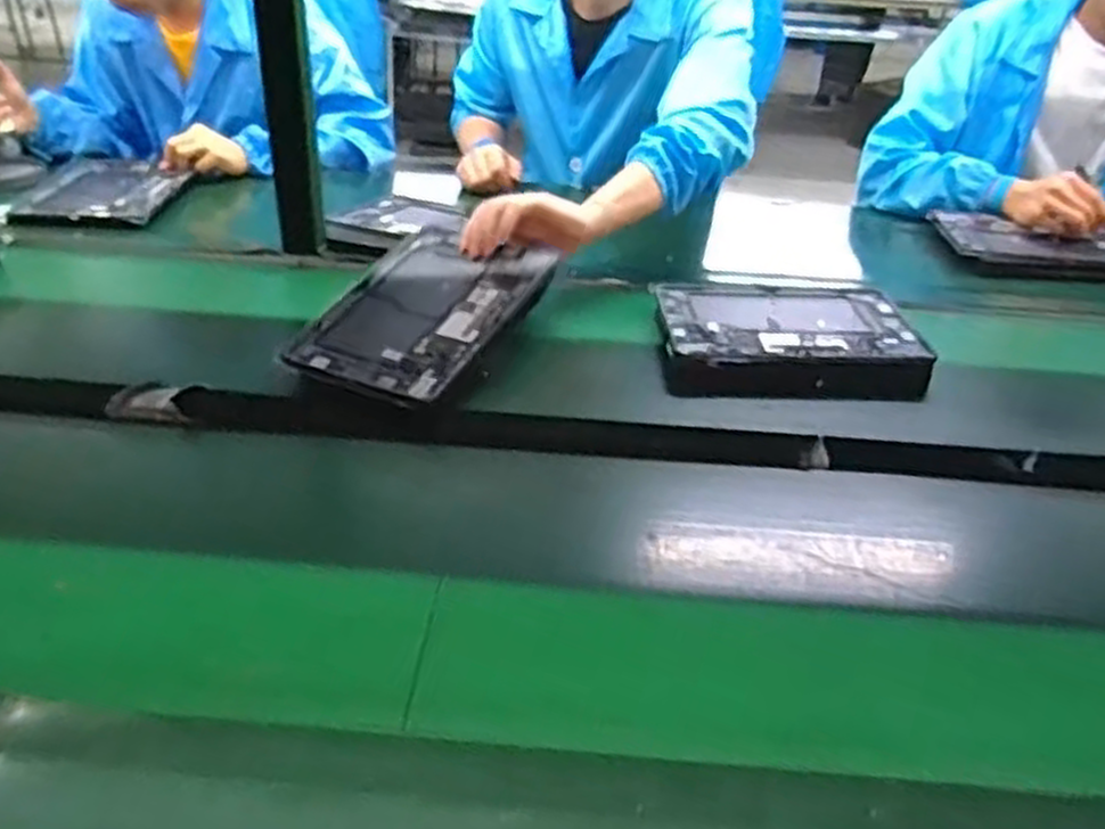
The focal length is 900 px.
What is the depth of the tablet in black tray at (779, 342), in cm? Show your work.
Opposite edges: (661, 347), (935, 353)
Real size ≈ 28.3 cm
Apparent size = sqrt((935 - 661)^2 + (353 - 347)^2) = 274 px
Depth = focal length * real size / apparent size = 900 * 28.3 / 274 = 93.0 cm
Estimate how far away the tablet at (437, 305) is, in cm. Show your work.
Opposite edges: (281, 359), (560, 256)
Real size ≈ 29.0 cm
Apparent size = sqrt((560 - 281)^2 + (359 - 256)^2) = 297 px
Depth = focal length * real size / apparent size = 900 * 29.0 / 297 = 87.9 cm
